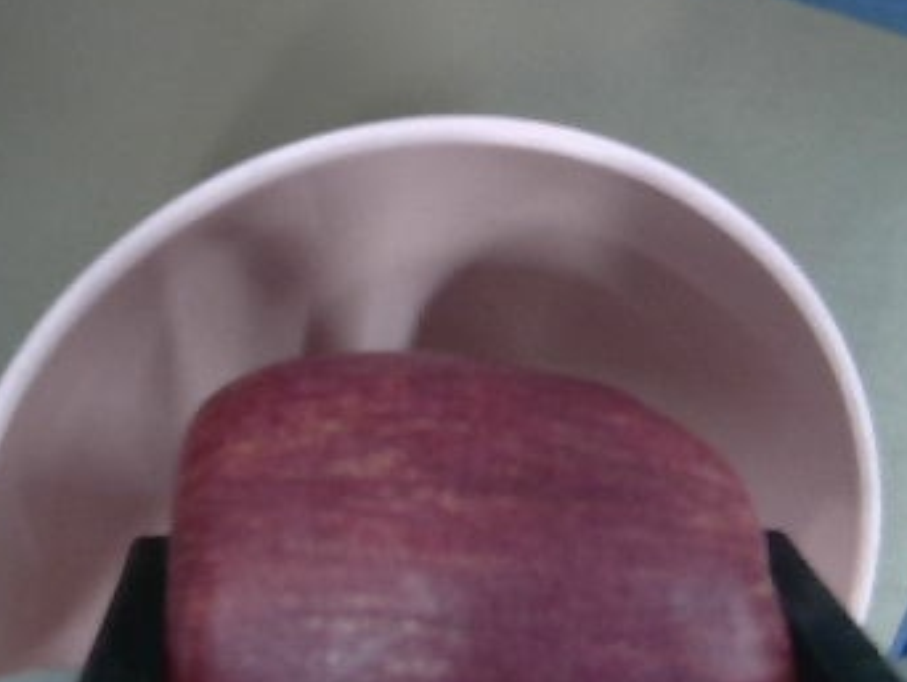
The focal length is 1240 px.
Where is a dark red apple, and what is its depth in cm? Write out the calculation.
Position in the image: (486, 678)
Endpoints: (171, 647), (786, 647)
Size in the image = 786 − 171 = 615 px
Real size ≈ 6.5 cm
Depth = focal length × real size ÷ size in the image = 1240 × 6.5 ÷ 615 = 13.1 cm
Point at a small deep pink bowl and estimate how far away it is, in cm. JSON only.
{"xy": [515, 240], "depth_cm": 19.9}
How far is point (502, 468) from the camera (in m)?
0.135
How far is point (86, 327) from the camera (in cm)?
16.6
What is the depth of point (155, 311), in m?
0.183
